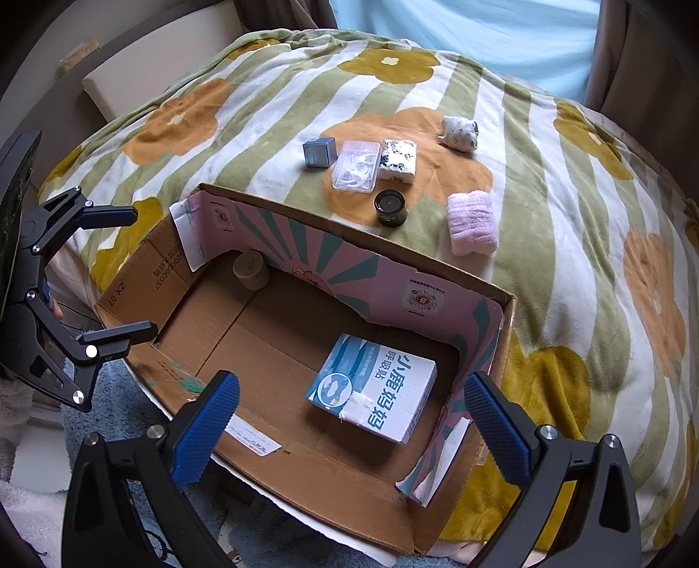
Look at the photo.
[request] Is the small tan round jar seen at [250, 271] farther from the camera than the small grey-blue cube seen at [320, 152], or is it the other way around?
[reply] The small grey-blue cube sits farther back.
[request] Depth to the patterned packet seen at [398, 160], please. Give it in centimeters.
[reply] Looks like 29.0 cm.
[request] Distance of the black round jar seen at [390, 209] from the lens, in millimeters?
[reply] It's 262 mm away.
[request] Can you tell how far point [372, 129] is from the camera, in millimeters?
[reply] Maybe 344 mm.
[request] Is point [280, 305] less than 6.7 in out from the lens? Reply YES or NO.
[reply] NO
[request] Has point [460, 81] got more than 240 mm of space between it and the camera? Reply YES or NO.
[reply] YES
